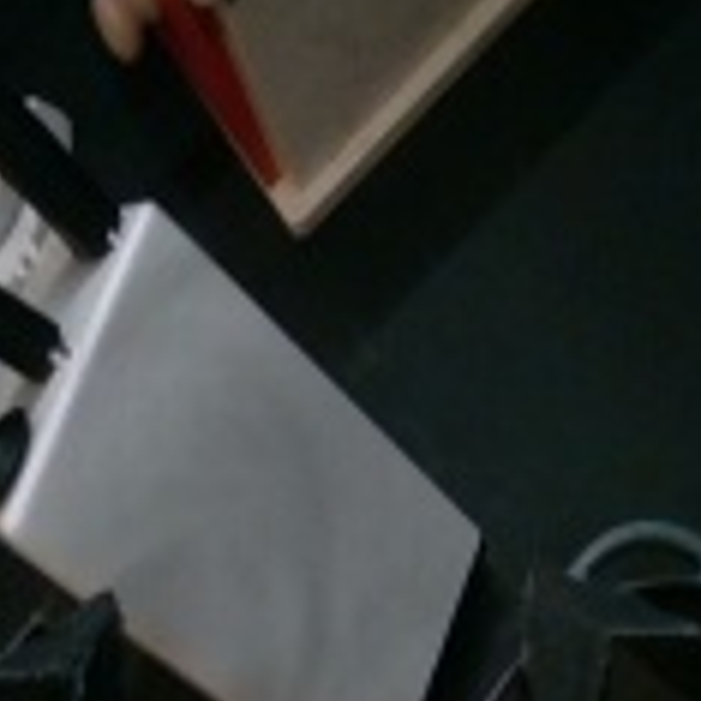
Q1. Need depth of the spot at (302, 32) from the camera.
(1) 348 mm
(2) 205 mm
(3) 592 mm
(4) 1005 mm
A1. (1) 348 mm

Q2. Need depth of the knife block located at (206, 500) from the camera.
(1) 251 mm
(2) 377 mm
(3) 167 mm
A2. (1) 251 mm

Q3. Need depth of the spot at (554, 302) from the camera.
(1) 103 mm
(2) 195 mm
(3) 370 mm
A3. (3) 370 mm

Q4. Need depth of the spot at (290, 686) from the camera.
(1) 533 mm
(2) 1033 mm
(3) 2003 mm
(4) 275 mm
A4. (4) 275 mm

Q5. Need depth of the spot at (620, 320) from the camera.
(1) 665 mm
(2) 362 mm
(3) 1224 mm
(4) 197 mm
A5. (2) 362 mm

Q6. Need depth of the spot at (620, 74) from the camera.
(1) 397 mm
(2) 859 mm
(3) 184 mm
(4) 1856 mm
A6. (1) 397 mm

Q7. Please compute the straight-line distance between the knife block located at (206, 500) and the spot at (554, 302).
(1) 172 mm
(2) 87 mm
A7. (1) 172 mm

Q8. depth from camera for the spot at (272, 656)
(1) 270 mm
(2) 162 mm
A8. (1) 270 mm

